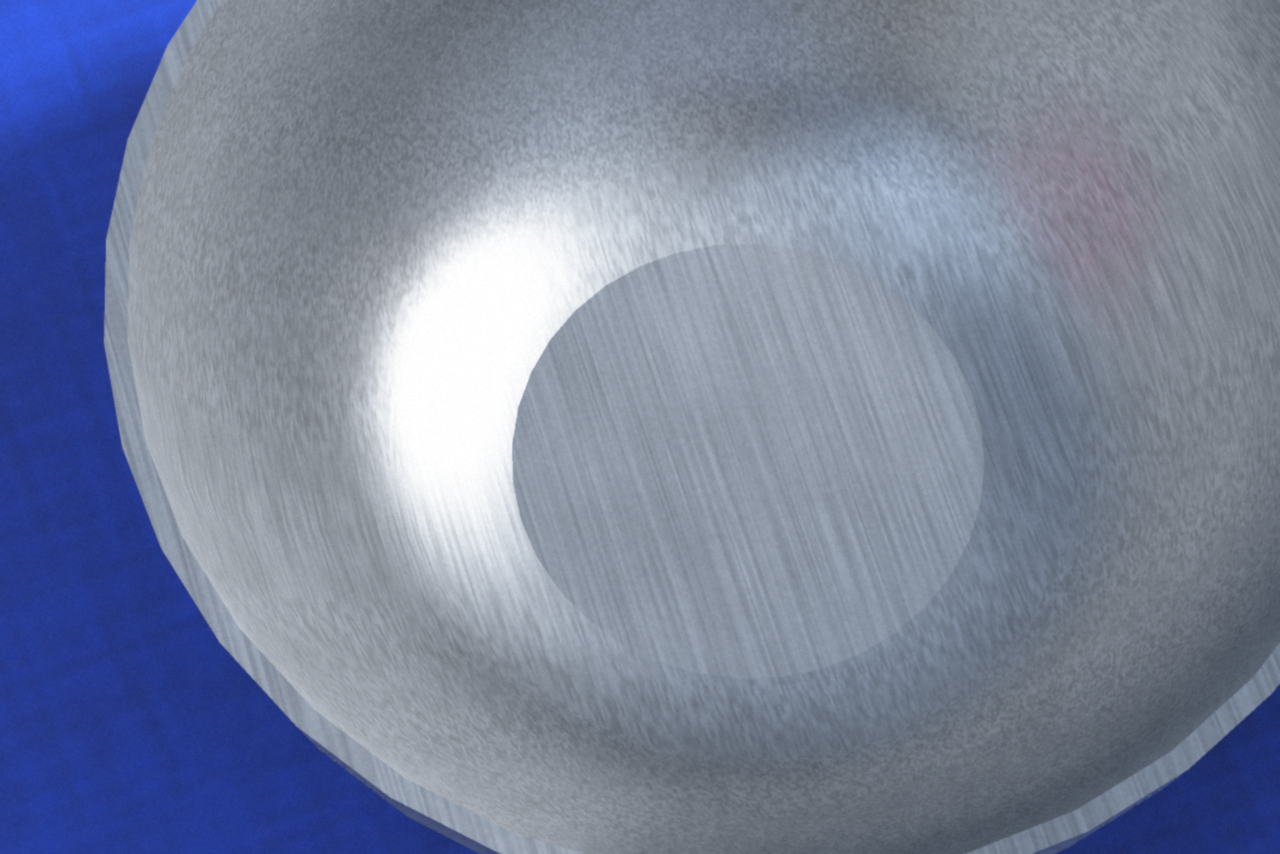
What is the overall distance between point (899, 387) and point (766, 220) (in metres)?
0.033

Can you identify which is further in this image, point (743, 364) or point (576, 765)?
point (743, 364)

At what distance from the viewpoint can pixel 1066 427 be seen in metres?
0.548

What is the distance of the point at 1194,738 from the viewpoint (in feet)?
1.534

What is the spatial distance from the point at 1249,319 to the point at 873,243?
6.1 centimetres

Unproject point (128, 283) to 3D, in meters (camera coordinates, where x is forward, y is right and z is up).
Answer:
(0.492, -0.066, 0.018)

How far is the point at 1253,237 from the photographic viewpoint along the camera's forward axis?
0.529 meters

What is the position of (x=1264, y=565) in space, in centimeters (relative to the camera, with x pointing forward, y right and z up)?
(50.7, 8.3, -1.8)

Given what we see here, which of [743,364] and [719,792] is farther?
[743,364]

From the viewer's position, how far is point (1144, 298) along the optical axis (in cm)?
54.4

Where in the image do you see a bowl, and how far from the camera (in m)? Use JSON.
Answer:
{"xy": [719, 404], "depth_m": 0.552}

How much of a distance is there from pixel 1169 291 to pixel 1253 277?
1.6 centimetres

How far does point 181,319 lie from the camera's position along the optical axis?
1.679 ft

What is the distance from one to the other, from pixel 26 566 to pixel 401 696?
67mm

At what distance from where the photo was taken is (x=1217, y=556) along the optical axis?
1.701 feet

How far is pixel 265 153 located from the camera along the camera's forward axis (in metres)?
0.530

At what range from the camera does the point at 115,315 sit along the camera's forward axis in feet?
1.607
